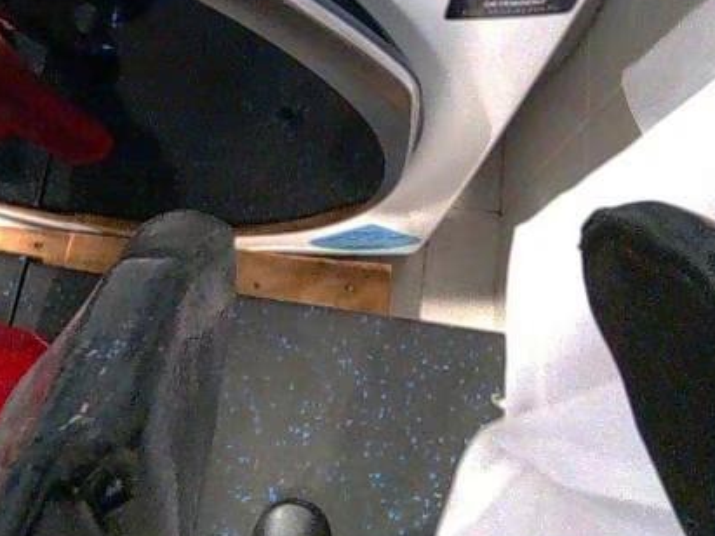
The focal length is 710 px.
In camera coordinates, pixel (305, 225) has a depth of 534 millimeters.
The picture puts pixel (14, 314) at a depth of 660 millimeters.
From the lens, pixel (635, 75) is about 328 millimeters away.
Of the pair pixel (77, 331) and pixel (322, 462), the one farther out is pixel (322, 462).
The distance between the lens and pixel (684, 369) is 83 millimeters.
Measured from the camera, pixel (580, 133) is 570 millimeters away.
